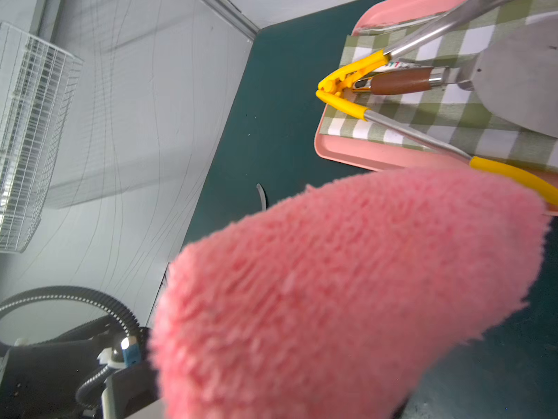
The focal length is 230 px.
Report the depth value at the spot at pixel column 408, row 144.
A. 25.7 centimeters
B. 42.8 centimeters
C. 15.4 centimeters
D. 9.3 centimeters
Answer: A.
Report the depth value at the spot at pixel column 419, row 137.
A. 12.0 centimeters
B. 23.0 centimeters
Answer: B.
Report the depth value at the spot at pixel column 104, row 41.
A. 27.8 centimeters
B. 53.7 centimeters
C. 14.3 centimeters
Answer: B.
